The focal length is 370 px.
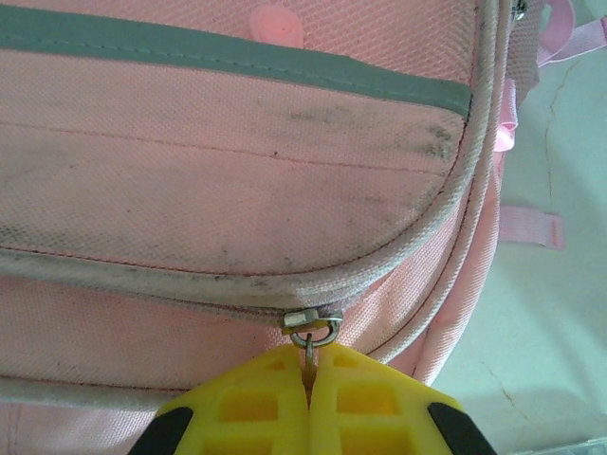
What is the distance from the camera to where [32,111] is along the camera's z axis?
89 millimetres

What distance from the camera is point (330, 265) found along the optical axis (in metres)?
0.078

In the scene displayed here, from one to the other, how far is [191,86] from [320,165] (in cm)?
3.8

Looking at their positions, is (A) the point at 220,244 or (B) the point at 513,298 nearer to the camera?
(A) the point at 220,244

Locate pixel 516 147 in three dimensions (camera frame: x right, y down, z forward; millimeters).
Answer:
(165, -62, 288)

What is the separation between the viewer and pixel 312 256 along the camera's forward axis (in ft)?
0.258

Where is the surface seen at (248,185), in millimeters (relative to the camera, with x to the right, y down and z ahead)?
(-12, -9, 84)

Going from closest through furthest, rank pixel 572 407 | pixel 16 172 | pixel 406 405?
pixel 406 405
pixel 16 172
pixel 572 407

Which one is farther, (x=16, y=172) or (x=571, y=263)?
(x=571, y=263)

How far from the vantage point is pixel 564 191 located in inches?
11.55

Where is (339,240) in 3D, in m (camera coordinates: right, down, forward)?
(0.008, 0.003, 0.080)

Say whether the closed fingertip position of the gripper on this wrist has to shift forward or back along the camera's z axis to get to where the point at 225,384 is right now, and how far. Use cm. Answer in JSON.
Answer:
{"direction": "back", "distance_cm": 2.2}

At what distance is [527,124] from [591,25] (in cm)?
13.9

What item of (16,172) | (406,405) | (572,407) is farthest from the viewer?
(572,407)

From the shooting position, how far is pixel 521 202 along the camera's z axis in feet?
0.915

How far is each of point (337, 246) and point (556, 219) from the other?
279mm

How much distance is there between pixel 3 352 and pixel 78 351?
0.060 ft

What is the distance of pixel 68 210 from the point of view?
0.080 metres

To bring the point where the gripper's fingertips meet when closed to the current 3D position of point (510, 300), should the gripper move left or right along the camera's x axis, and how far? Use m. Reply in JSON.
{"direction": "right", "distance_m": 0.144}

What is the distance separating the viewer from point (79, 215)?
79 mm

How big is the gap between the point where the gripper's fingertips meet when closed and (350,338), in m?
0.014

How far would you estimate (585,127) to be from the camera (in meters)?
0.313

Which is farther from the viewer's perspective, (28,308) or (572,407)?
(572,407)

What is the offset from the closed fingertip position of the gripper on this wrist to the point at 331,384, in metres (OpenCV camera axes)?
(0.004, -0.005, -0.023)

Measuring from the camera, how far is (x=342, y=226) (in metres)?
0.082

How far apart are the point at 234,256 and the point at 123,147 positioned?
38 mm

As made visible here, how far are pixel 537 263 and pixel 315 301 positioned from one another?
0.258 meters
